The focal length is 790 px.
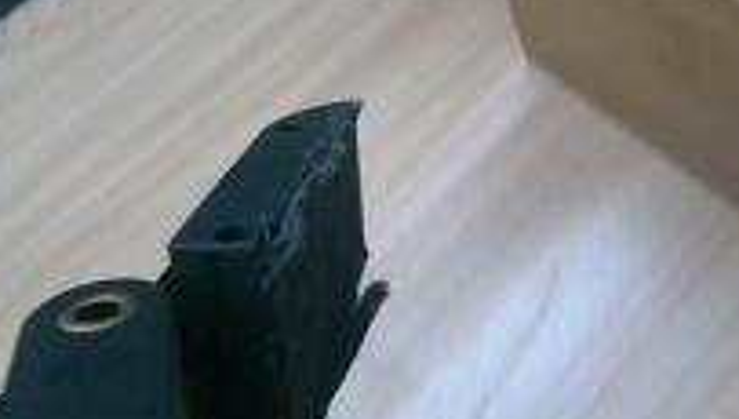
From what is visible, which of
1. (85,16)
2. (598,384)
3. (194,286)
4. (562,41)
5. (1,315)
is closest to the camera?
(194,286)

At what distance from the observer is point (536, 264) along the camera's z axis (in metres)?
0.196

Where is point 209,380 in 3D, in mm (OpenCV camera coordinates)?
(-15, 17, 82)

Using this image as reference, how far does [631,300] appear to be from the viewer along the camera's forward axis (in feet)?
0.596

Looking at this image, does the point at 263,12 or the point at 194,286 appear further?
the point at 263,12

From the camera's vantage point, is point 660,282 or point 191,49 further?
point 191,49

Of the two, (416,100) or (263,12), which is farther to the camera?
(263,12)

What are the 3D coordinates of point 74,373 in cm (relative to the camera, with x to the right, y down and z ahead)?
(-2.3, 1.3, 6.8)

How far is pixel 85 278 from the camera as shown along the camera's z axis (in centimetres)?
25.0

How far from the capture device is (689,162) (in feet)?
0.610

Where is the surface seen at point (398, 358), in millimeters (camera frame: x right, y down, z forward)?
(8, 37, 198)

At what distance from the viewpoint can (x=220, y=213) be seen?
0.082 metres

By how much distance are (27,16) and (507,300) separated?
0.237 m

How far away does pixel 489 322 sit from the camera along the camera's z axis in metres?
0.193

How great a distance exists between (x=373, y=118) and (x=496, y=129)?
0.040m

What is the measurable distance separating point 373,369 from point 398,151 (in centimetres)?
6.5

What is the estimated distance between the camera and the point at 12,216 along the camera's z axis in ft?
0.902

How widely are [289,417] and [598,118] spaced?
153mm

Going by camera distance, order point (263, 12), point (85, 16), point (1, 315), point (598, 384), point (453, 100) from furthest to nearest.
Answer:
point (85, 16) → point (263, 12) → point (1, 315) → point (453, 100) → point (598, 384)

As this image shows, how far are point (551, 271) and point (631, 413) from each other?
0.041 m

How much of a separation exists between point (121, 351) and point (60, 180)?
0.723 feet

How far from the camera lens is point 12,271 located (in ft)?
0.859

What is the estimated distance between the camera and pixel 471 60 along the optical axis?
9.41 inches
